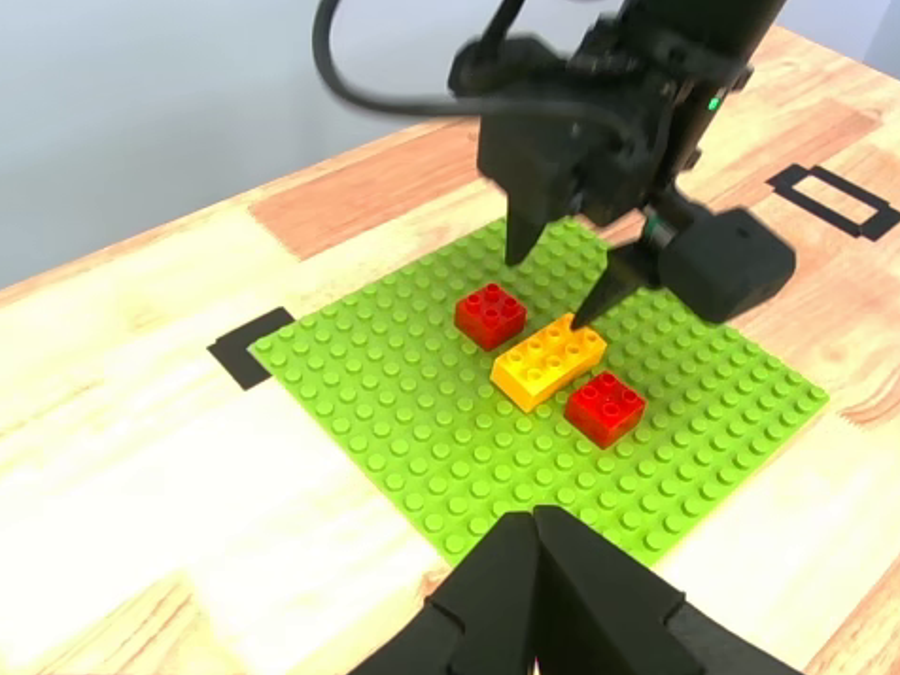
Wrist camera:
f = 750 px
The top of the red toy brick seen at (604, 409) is 2.4 centimeters above the table.
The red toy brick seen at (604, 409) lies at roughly 40.8 centimeters from the camera.
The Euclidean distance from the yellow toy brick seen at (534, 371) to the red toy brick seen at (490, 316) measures 5.1 centimeters.
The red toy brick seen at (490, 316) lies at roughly 45.0 centimeters from the camera.
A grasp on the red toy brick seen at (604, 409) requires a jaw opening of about 3.5 centimeters.
